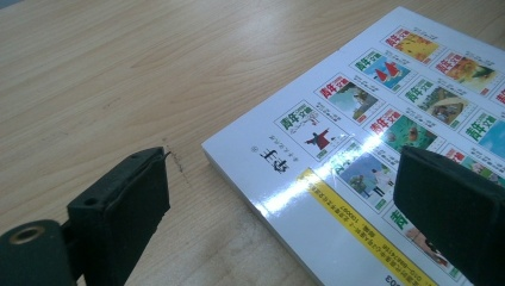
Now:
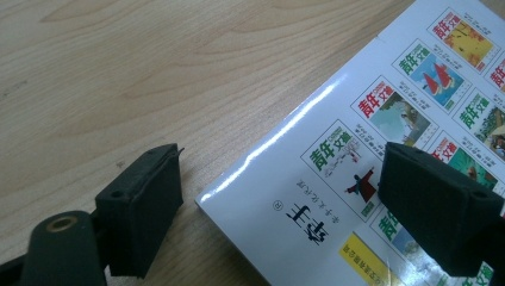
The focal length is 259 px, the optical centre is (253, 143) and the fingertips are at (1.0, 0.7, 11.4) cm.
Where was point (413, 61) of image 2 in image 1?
[367, 62]
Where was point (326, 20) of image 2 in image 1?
[310, 47]
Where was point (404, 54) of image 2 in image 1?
[359, 58]
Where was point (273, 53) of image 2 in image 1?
[269, 71]
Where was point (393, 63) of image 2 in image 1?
[350, 64]
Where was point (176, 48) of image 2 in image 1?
[205, 73]
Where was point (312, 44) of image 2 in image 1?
[298, 63]
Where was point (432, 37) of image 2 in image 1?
[384, 45]
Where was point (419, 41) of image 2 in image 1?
[373, 49]
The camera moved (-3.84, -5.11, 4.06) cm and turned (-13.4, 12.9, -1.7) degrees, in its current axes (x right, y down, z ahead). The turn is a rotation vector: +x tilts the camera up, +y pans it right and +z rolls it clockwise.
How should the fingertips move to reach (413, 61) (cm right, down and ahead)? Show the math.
Same point in image 1: (367, 62)
Lens distortion: small
Without the rotation = (367, 62) rotated by (13.4, -12.9, 1.7) degrees = (314, 1)
Disparity in x = 314 - 413 = -99 px
Pixels from centre = 314 - 253 = 61 px
Depth = (focal length * move right - pixels from centre * move ahead) / disparity = (259 * (-3.84) - 61 * 4.06) / (-99) = (-994.56 - 247.66) / (-99) = -1242.22 / (-99) = 12.5 cm
Right of the camera = (x - centre x) * depth / focal length = (413 - 253) * 12.5 / 259 = 7.7 cm
Down from the camera = (y - centre y) * depth / focal length = (61 - 143) * 12.5 / 259 = -4.0 cm
From the fingertips = (right, down, depth) - fingertips = (7.7, -4.0, 12.5) - (1.0, 0.7, 11.4) = (6.7, -4.7, 1.1) cm
Is that point where the fingertips would close? no
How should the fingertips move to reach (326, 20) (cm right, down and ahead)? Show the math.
Same point in image 1: (310, 47)
Lens distortion: small
Without the rotation = (310, 47) rotated by (13.4, -12.9, 1.7) degrees = (258, -25)
Disparity in x = 258 - 326 = -68 px
Pixels from centre = 258 - 253 = 5 px
Depth = (focal length * move right - pixels from centre * move ahead) / disparity = (259 * (-3.84) - 5 * 4.06) / (-68) = (-994.56 - 20.3) / (-68) = -1014.86 / (-68) = 14.9 cm
Right of the camera = (x - centre x) * depth / focal length = (326 - 253) * 14.9 / 259 = 4.2 cm
Down from the camera = (y - centre y) * depth / focal length = (20 - 143) * 14.9 / 259 = -7.1 cm
From the fingertips = (right, down, depth) - fingertips = (4.2, -7.1, 14.9) - (1.0, 0.7, 11.4) = (3.2, -7.8, 3.5) cm
Is that point where the fingertips would close? no
